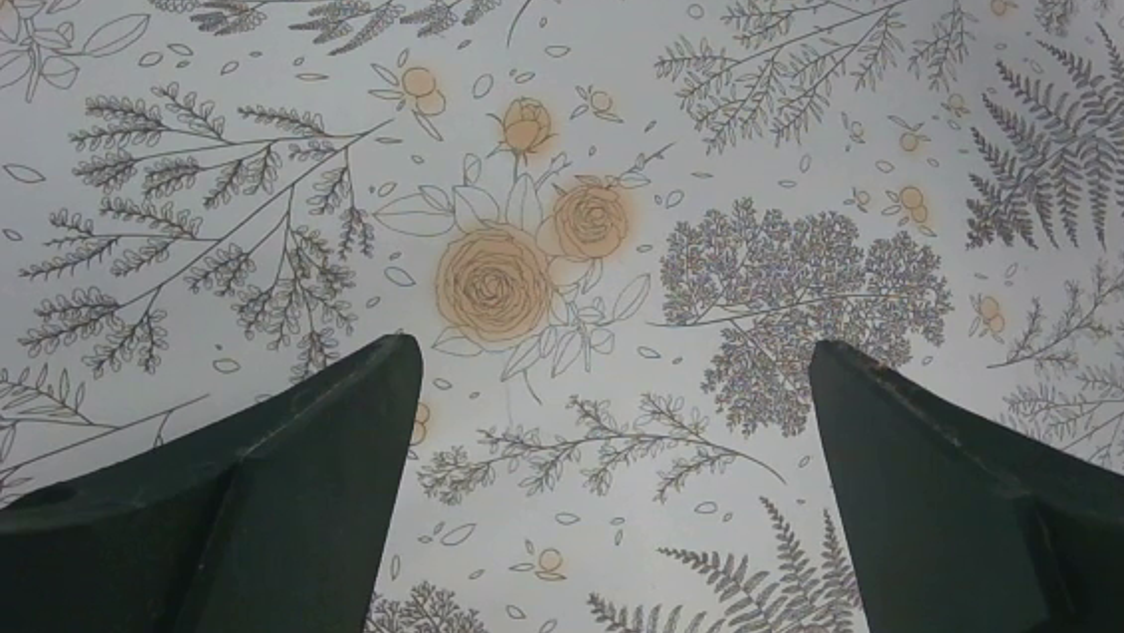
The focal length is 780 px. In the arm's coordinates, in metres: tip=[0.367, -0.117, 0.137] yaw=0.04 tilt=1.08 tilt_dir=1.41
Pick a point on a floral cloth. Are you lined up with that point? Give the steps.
Floral cloth: pixel (369, 56)
Spot straight below the gripper: (488, 371)
Offset right in the picture ≈ -0.044 m
Offset up in the picture ≈ 0.101 m
Picture right, in the arm's axes = (cos(yaw), sin(yaw)) = (cos(0.04), sin(0.04)) = (0.999, 0.040)
Picture up, in the arm's axes = (-sin(yaw), cos(yaw)) = (-0.040, 0.999)
Move = offset right × picture right + offset up × picture up = -0.044 × (0.999, 0.040) + 0.101 × (-0.040, 0.999) = (-0.048, 0.099) m
Target = tip + move = (0.367, -0.117) + (-0.048, 0.099) = (0.319, -0.018) m
Length of the move = √((-0.048)² + 0.099²) = 0.110 m
Lined up (within 0.02 m)? 0.110 ≥ 0.02, so no
